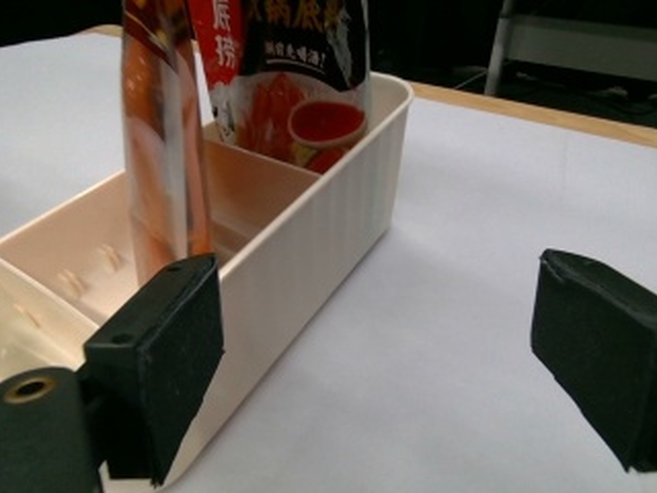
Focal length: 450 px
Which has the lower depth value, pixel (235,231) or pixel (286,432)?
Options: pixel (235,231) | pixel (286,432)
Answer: pixel (286,432)
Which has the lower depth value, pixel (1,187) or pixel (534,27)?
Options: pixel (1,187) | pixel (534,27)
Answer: pixel (1,187)
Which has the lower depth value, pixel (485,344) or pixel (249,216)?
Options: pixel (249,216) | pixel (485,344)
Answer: pixel (485,344)
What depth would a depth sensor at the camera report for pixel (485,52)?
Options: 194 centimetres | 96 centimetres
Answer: 194 centimetres
